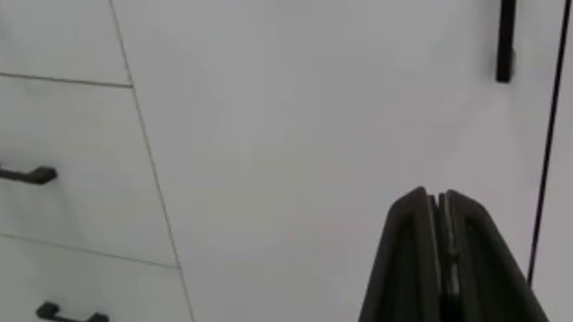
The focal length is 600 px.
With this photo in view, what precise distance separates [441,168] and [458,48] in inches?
4.23

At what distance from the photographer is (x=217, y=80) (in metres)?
0.583

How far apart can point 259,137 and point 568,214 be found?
11.50 inches

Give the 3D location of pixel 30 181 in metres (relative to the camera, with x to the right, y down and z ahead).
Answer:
(-0.279, 0.026, 0.734)

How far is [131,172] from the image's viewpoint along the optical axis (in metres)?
0.688

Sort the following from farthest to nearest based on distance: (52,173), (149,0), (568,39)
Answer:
(52,173)
(149,0)
(568,39)

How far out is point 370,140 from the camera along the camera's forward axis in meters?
0.539

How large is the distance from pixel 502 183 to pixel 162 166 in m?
0.353

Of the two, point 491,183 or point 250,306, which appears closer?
point 491,183

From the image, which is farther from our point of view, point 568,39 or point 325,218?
point 325,218

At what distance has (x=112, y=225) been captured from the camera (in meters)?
0.742

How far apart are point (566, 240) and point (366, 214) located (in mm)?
188

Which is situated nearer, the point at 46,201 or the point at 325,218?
the point at 325,218

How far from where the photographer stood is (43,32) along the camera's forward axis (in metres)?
0.651

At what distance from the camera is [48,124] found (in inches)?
27.90

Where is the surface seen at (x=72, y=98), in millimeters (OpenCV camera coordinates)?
(-213, -61, 675)

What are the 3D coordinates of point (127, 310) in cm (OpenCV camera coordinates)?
(-20.0, 19.4, 80.9)

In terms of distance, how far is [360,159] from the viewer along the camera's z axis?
55.0cm

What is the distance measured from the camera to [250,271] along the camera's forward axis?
0.680m

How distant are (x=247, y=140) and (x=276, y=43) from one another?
10.6cm

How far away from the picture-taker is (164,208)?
0.694 metres

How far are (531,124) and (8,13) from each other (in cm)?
51.2

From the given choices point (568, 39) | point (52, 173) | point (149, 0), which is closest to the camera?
point (568, 39)
